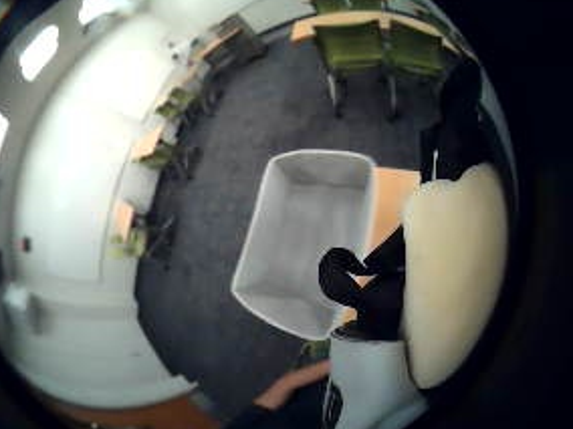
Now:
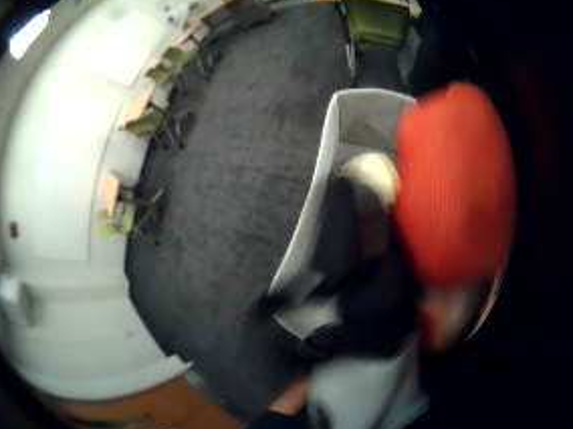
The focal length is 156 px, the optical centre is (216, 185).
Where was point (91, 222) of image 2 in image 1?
[105, 245]
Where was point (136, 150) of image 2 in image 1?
[148, 180]
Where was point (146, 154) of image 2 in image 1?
[157, 184]
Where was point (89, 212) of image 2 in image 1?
[103, 235]
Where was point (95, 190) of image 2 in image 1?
[110, 216]
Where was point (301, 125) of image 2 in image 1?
hidden
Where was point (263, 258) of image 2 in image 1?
hidden
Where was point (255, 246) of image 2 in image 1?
hidden
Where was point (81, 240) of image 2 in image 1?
[94, 265]
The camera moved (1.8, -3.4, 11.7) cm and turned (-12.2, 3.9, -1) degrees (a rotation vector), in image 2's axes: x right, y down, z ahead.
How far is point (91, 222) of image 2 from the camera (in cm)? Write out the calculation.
In image 1: (105, 245)
Lens distortion: too large to triangulate
Depth ≈ 211.1 cm
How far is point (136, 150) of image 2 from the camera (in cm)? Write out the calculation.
In image 1: (148, 180)
Lens distortion: too large to triangulate
Depth ≈ 251.4 cm
